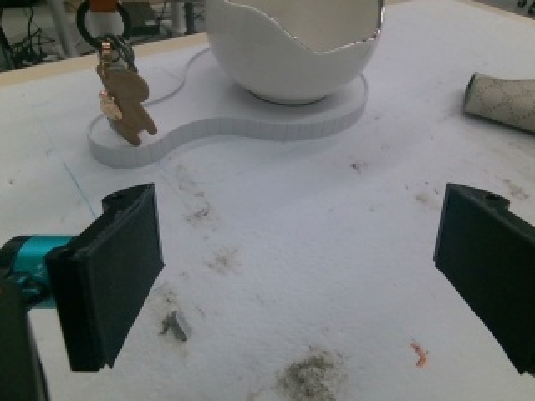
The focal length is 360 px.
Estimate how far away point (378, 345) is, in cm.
17.3
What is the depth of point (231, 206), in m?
0.231
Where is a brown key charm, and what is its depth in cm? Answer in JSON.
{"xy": [126, 92], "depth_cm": 21.6}
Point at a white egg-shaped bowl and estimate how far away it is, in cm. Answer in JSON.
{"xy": [293, 45], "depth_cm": 23.6}
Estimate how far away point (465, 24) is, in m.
0.534
